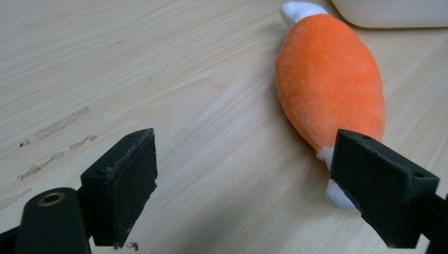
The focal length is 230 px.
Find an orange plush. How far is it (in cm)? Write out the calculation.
Location: (331, 79)
Endpoints: (280, 102), (368, 51)
Apparent size = sqrt((368 - 280)**2 + (102 - 51)**2) = 102 px
Real size ~ 7.2 cm
Distance from the camera = focal length * real size / apparent size = 230 * 7.2 / 102 = 16.2 cm
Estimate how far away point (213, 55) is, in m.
0.218
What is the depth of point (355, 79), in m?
0.147
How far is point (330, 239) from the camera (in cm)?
14.3
